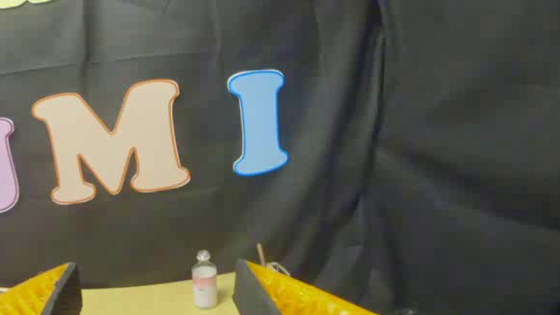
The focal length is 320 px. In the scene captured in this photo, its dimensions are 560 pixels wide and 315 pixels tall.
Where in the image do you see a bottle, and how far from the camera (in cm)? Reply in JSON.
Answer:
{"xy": [205, 280], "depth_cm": 68.3}

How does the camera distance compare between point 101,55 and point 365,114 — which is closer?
point 101,55

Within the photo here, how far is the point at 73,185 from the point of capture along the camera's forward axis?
0.643 metres

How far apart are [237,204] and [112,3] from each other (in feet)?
2.263

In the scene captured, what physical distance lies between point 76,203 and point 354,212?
83.1 centimetres

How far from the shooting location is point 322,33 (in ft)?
2.802

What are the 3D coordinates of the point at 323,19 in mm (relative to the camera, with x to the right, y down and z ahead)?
(161, -442, 847)

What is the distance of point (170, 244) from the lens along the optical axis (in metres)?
0.783

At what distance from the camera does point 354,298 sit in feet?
3.266

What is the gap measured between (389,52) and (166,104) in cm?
69.3

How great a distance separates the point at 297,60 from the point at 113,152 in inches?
22.09

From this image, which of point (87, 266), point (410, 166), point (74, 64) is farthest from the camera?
point (410, 166)

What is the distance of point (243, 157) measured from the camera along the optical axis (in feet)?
2.662

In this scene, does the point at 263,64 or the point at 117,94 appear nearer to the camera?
the point at 117,94

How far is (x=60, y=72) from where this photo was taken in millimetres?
585

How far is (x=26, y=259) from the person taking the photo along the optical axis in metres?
0.621

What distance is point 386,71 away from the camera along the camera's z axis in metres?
0.911

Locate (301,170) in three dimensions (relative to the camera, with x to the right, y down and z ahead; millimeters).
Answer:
(63, 41, 883)
